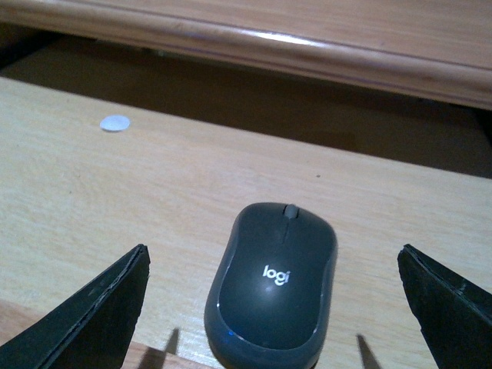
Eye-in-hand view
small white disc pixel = (116, 124)
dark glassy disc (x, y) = no dark glassy disc in this image
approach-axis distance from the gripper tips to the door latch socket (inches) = not found
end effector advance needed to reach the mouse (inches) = 0.7
